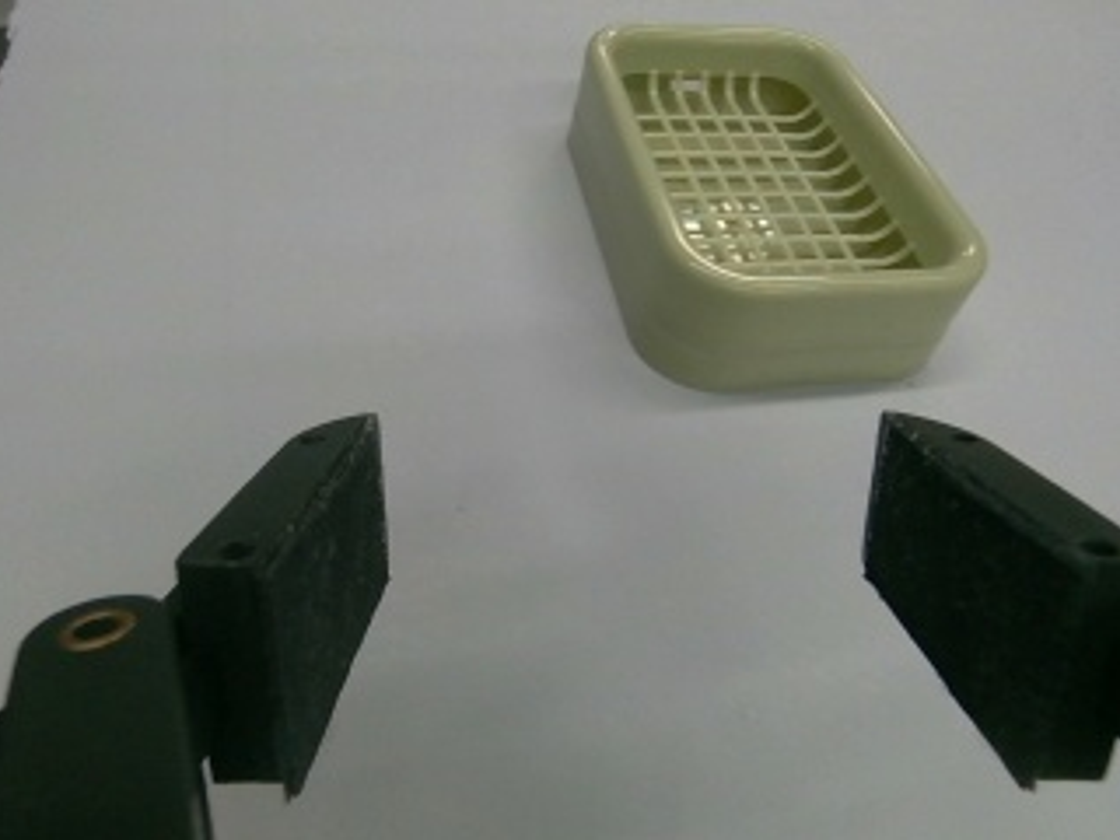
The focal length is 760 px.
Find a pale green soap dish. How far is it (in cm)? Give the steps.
Location: (792, 253)
Edge pixels: (594, 215), (943, 188)
Size in pixels = √((943 - 594)² + (215 - 188)²) = 350 px
Real size ≈ 9.4 cm
Depth = focal length × real size / size in pixels = 760 × 9.4 / 350 = 20.4 cm
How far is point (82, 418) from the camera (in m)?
0.17
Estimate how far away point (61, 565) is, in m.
0.15
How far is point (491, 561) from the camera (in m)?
0.16
